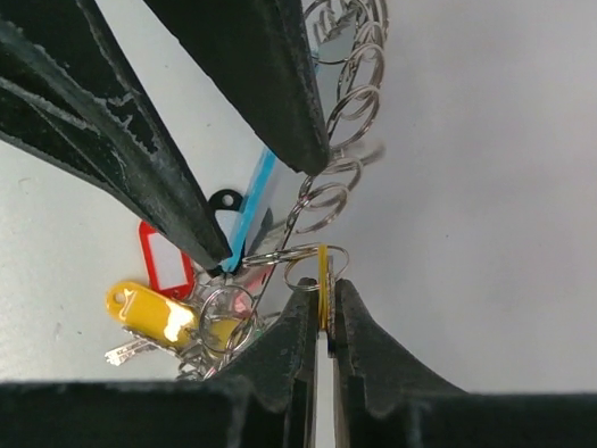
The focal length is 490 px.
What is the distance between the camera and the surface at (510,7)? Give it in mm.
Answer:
It's about 320 millimetres away.
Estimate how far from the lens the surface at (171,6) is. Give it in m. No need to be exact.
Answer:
Roughly 0.11 metres from the viewpoint.
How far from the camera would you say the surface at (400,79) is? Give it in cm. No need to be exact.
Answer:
That's 30 centimetres.
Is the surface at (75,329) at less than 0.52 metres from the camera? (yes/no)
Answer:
Yes.
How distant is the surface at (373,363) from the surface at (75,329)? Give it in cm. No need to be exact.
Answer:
Roughly 22 centimetres in a straight line.
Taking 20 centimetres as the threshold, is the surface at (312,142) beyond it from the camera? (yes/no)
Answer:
No.
